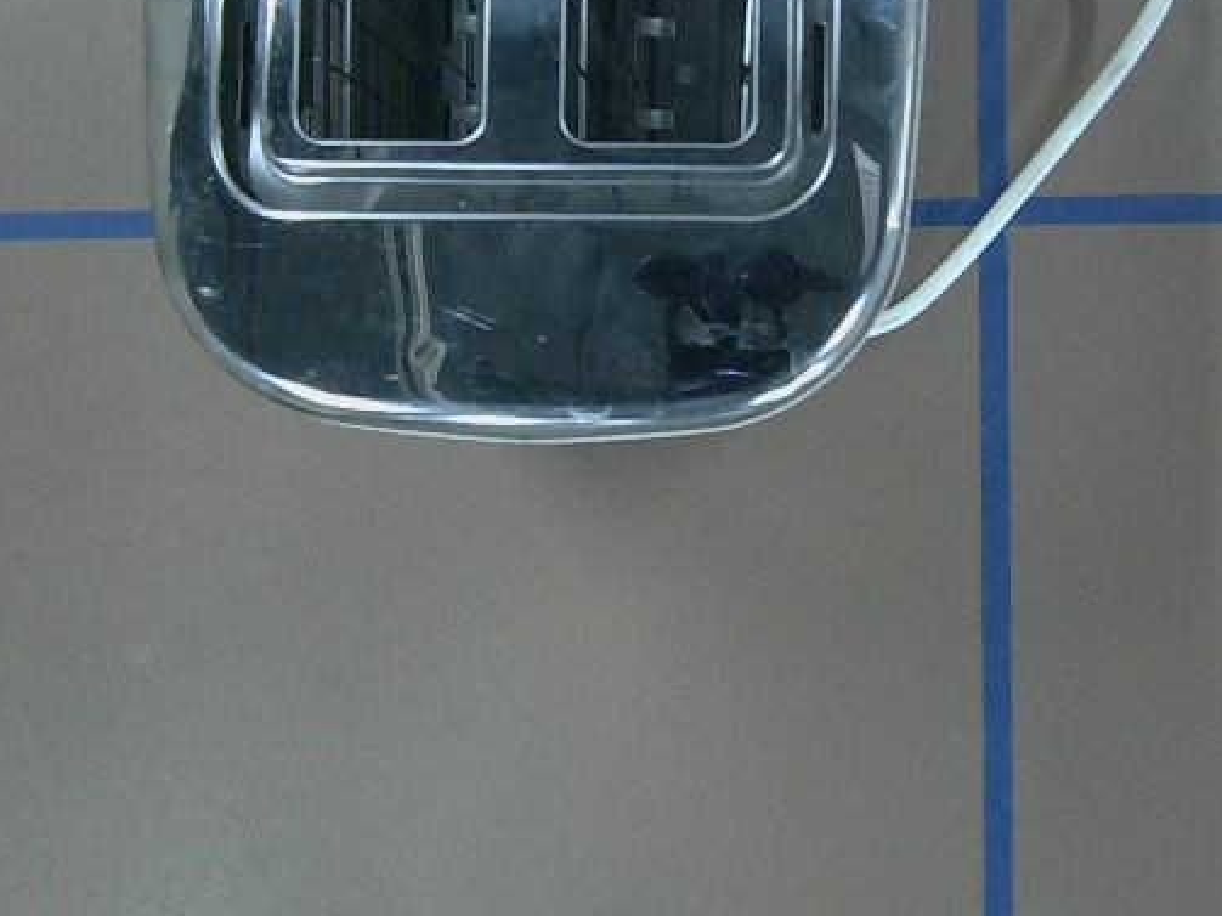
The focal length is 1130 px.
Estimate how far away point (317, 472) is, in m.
0.407
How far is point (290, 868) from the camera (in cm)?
40.6
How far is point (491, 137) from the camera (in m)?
0.219
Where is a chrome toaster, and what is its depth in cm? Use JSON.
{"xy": [530, 64], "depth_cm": 22.0}
